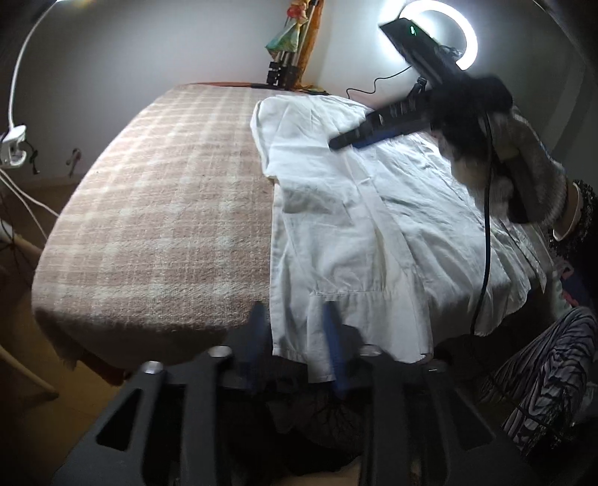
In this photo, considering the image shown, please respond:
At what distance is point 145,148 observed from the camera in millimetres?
219

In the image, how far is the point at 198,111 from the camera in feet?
1.024

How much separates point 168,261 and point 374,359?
13.8 cm

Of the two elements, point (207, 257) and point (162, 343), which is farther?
point (207, 257)

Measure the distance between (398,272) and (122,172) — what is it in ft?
0.933

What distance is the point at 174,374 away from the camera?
0.209 ft

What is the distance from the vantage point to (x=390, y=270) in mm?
162

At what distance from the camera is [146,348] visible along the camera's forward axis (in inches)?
4.38

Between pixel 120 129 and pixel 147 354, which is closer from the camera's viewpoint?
pixel 147 354

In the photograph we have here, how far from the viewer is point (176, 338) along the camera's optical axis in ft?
0.382

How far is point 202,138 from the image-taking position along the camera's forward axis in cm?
25.0

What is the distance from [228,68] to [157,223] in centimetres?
50.6

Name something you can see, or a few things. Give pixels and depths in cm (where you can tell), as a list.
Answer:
- pink plaid blanket [168,209]: 16.7 cm
- tripod [280,71]: 44.8 cm
- white shirt [373,209]: 20.5 cm
- lit ring light [467,33]
- black cable [486,224]

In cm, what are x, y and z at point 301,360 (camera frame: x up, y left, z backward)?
(-6.6, -0.4, -12.0)

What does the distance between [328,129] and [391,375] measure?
0.324 meters

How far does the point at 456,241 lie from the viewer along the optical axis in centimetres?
21.8

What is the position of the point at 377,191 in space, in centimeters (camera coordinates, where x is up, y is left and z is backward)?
(6.0, -9.0, -23.0)
